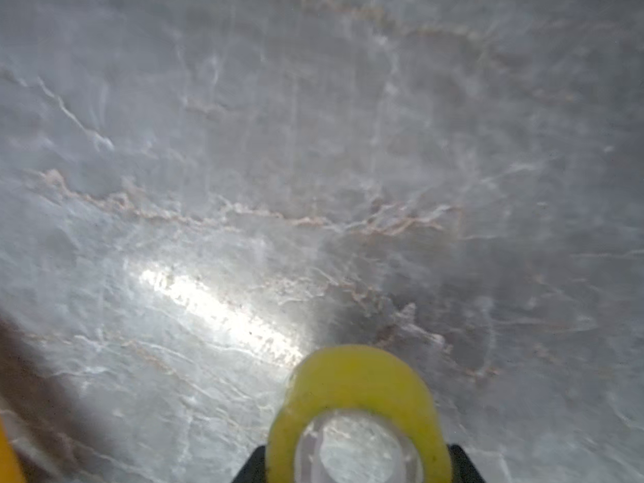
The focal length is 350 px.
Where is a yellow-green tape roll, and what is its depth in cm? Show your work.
Pixel: (359, 380)
Edges: (265, 462), (451, 462)
Size in the image = 451 - 265 = 186 px
True size ≈ 4.1 cm
Depth = focal length * true size / size in the image = 350 * 4.1 / 186 = 7.7 cm
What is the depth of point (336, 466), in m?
0.128
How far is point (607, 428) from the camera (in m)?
0.121
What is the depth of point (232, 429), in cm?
12.8
